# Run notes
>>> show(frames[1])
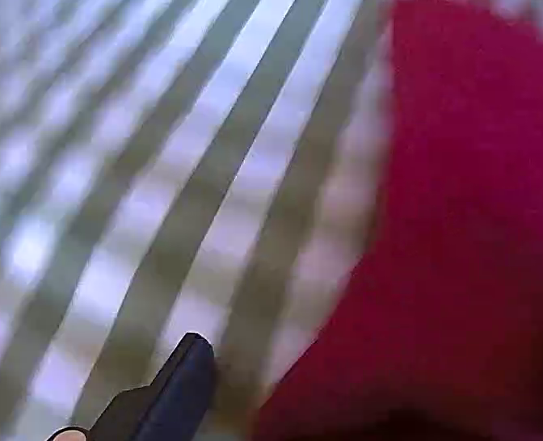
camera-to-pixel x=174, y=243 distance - 17cm
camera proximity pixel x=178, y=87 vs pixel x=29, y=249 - Pixel x=29, y=249
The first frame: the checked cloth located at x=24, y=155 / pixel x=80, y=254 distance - 6cm
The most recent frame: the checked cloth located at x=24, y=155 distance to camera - 19cm
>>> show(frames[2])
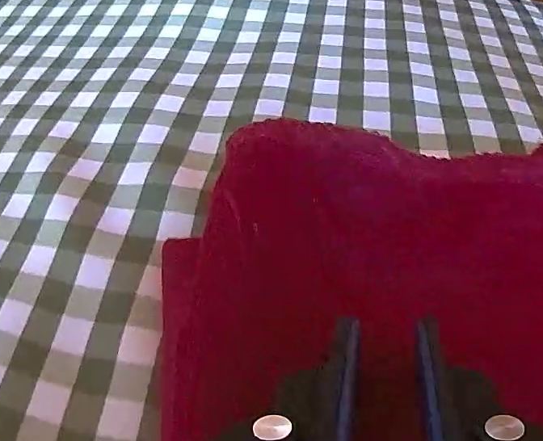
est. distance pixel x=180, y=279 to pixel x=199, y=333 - 4cm
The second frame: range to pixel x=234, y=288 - 16cm
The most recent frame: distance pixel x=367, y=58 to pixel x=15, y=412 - 28cm
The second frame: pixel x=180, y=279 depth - 19cm
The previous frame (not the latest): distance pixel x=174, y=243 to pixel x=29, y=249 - 6cm
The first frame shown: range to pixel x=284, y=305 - 16cm
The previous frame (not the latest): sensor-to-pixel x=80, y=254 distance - 17cm
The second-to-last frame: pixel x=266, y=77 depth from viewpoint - 22cm
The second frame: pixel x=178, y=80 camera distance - 30cm
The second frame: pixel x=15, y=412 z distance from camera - 16cm
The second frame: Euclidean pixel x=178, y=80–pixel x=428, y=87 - 16cm
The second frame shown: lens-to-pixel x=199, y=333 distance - 15cm
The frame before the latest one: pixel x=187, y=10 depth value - 25cm
